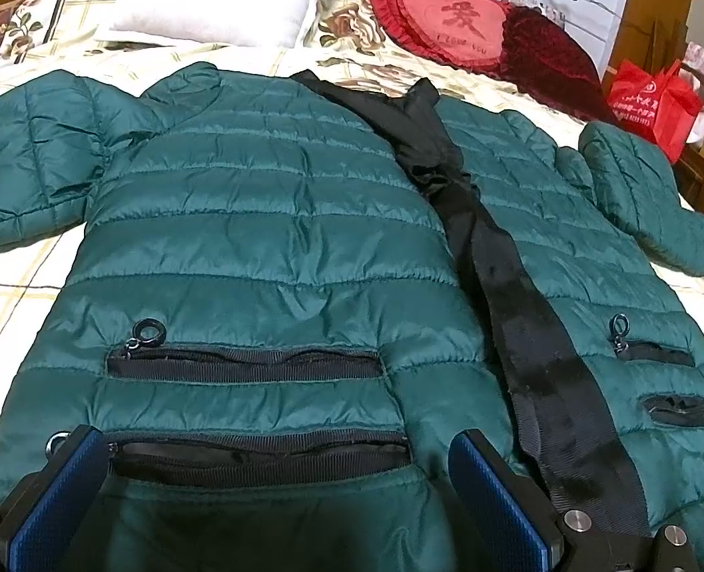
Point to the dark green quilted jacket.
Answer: (x=256, y=246)
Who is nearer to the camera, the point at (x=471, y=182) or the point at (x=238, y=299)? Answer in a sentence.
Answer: Looking at the point at (x=471, y=182) and the point at (x=238, y=299), the camera sits closer to the point at (x=238, y=299).
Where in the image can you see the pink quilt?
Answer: I don't see any pink quilt in this image.
